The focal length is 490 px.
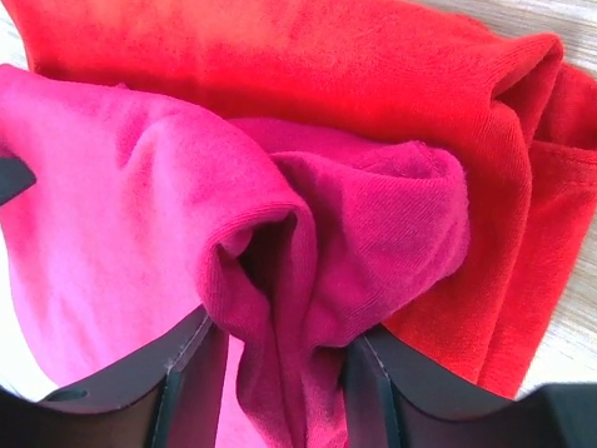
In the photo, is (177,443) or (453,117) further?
(453,117)

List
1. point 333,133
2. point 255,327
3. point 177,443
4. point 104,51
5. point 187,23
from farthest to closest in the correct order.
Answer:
point 104,51, point 187,23, point 333,133, point 255,327, point 177,443

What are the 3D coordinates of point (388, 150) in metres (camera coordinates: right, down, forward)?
(0.023, -0.019, 0.128)

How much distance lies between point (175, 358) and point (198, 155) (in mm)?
59

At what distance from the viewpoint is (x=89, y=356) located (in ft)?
0.745

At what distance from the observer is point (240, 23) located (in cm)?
15.6

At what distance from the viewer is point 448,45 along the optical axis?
124 millimetres

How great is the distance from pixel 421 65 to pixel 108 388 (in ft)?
0.340

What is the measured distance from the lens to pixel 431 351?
14.2 cm

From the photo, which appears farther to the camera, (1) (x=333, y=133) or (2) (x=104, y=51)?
(2) (x=104, y=51)

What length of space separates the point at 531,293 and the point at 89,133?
6.02 inches

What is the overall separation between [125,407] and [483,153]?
0.333ft

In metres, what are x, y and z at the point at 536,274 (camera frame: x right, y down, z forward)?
(0.068, 0.015, 0.140)

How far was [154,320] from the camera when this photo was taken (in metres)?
0.182

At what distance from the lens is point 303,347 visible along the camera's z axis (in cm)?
11.7

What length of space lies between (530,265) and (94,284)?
6.60 inches

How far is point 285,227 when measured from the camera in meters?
0.114

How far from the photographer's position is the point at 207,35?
165 millimetres

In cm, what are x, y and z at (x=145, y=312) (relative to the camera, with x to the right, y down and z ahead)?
(-5.8, 3.4, 18.4)

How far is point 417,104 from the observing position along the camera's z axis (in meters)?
0.129

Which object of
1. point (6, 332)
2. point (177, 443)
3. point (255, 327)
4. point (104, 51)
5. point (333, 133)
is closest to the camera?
point (177, 443)

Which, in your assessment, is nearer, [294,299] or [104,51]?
[294,299]
